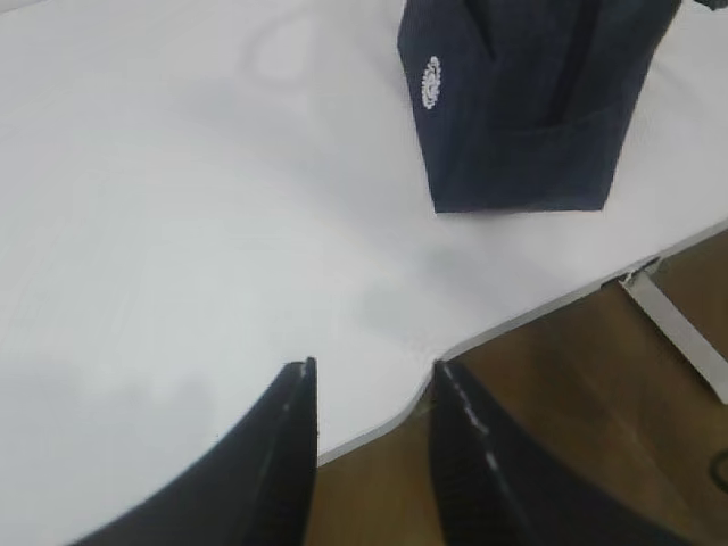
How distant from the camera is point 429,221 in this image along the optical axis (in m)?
0.41

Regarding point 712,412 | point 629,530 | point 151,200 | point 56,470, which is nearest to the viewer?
point 629,530

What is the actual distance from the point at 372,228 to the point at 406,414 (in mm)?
137

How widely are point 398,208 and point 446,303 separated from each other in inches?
3.44

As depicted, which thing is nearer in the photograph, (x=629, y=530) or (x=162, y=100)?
(x=629, y=530)

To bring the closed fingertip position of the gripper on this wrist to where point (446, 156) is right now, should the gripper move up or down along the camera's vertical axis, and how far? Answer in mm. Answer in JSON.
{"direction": "up", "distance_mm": 96}

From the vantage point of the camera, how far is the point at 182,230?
41.4cm

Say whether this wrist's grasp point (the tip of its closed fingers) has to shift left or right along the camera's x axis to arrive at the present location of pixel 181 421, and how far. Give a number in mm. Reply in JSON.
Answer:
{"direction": "left", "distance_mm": 109}

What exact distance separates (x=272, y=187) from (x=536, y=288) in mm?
210

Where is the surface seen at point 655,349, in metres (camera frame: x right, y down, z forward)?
(0.568, 0.185, 1.100)

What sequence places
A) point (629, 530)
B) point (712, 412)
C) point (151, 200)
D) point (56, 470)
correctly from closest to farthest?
point (629, 530) → point (56, 470) → point (151, 200) → point (712, 412)

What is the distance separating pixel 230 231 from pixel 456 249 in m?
0.17

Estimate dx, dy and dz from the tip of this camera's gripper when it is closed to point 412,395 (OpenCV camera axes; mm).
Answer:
(26, 51, 211)

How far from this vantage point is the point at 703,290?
1149 mm

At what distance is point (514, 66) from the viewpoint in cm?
29.9

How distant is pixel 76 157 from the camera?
46.8 cm

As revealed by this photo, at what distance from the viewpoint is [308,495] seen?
10.9cm

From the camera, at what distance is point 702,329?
1099 millimetres

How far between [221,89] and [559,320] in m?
0.88

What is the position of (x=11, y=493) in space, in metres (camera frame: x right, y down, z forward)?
(-0.193, 0.131, 0.309)

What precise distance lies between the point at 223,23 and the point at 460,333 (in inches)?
16.48

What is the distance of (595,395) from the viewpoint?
105.3 centimetres

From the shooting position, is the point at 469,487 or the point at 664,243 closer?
the point at 469,487

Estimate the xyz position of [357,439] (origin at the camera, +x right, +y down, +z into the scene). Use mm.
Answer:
(-4, 105, 319)

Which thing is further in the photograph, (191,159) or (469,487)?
(191,159)

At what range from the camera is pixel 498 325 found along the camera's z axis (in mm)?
355

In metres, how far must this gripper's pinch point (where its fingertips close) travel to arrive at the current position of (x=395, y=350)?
0.23
